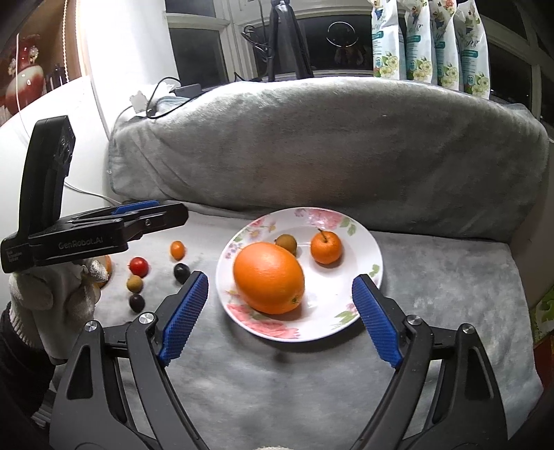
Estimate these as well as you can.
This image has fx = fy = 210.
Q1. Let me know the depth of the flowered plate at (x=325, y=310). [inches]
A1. 7.5 inches

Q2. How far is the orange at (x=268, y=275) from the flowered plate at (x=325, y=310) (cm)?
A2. 7.0 centimetres

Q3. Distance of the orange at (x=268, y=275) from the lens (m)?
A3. 0.175 metres

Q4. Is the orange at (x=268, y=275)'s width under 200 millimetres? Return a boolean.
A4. true

